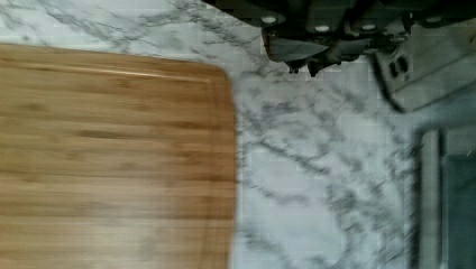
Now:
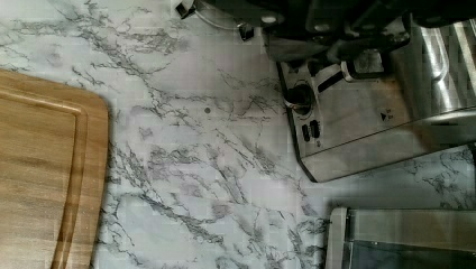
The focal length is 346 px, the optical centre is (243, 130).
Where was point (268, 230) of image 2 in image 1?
[365, 161]
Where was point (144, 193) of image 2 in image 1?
[261, 140]
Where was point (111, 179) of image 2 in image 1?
[237, 132]
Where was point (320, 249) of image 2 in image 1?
[412, 171]
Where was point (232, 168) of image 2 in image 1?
[328, 112]
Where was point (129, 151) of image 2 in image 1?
[245, 109]
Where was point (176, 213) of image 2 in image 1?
[288, 154]
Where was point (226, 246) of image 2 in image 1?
[332, 176]
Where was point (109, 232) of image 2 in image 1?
[241, 173]
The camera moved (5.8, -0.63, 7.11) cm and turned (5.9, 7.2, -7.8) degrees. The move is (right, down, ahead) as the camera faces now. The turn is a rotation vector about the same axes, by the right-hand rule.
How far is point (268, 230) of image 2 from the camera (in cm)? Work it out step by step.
Match in image 1: (365, 161)
Lens distortion: small
Without the rotation = (365, 161) rotated by (-5.9, -7.2, 7.8) degrees = (312, 209)
Parallax in x = 312 - 268 = 44 px
Pixels from centre = 312 - 243 = 69 px
Depth = (focal length * move right - pixels from centre * move ahead) / parallax = (346 * 5.8 - 69 * 7.11) / 44 = (2006.8 - 490.59) / 44 = 1516.21 / 44 = 34.5 cm
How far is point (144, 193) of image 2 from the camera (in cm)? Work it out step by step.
Match in image 1: (261, 140)
Lens distortion: small
Without the rotation = (261, 140) rotated by (-5.9, -7.2, 7.8) degrees = (214, 175)
Parallax in x = 214 - 144 = 70 px
Pixels from centre = 214 - 243 = -29 px
Depth = (focal length * move right - pixels from centre * move ahead) / parallax = (346 * 5.8 - (-29) * 7.11) / 70 = (2006.8 - (-206.19)) / 70 = 2212.99 / 70 = 31.6 cm
